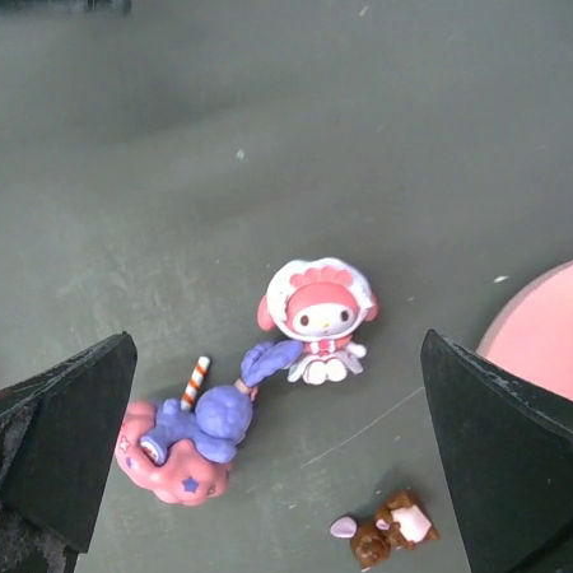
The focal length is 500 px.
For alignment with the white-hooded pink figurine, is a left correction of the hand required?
No
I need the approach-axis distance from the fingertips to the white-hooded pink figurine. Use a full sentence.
The gripper's remaining advance to be level with the white-hooded pink figurine is 0.065 meters.
